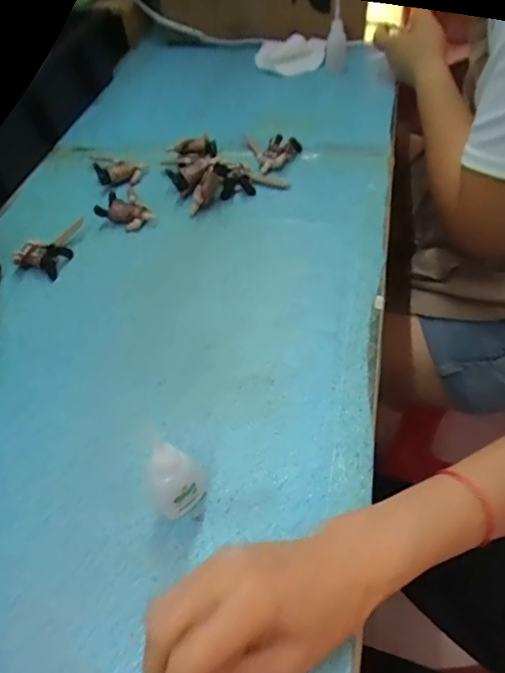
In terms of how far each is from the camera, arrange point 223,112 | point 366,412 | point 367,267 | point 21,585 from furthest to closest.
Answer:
point 223,112
point 367,267
point 366,412
point 21,585

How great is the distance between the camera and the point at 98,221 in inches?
21.90

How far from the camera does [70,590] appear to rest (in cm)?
32.2

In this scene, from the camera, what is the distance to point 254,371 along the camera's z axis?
1.386ft

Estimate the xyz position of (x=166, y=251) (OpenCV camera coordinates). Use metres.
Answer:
(-0.086, -0.085, 0.521)

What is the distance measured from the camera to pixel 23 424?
40.0 cm

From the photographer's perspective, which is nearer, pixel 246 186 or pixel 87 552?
pixel 87 552

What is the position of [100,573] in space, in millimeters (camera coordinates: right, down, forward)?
(-95, 148, 328)

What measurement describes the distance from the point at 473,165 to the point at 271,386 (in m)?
0.315

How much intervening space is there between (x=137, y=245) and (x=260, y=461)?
0.881ft

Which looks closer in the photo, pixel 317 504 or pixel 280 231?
pixel 317 504

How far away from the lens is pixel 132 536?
0.342 meters

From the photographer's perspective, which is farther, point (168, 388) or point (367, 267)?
point (367, 267)

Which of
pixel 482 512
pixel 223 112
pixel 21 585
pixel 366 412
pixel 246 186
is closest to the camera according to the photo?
pixel 482 512

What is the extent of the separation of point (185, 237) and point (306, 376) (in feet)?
0.690

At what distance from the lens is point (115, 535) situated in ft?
1.125

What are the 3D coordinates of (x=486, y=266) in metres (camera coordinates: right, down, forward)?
(0.282, -0.085, 0.634)

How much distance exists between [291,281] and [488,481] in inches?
9.52

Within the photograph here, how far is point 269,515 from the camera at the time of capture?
13.56 inches

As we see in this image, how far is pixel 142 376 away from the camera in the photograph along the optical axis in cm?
42.5

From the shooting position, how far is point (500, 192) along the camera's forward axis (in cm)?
55.2

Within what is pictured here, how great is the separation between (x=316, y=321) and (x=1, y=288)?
29.9 centimetres

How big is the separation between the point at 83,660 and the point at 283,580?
0.465 feet
